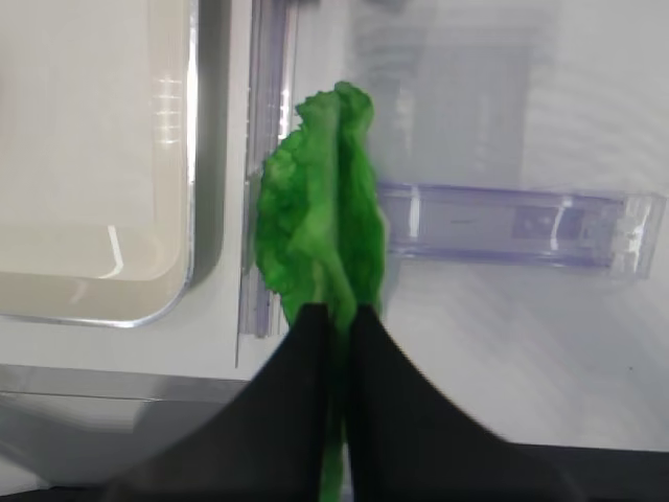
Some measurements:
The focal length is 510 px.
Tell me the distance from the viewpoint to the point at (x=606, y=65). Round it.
8 inches
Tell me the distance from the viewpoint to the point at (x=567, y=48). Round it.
8 inches
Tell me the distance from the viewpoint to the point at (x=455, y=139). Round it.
9 inches
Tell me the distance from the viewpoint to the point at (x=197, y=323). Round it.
10 inches
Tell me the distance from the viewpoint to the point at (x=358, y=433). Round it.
4 inches
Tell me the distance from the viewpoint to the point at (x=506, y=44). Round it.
8 inches
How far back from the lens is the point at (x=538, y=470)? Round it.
2 inches
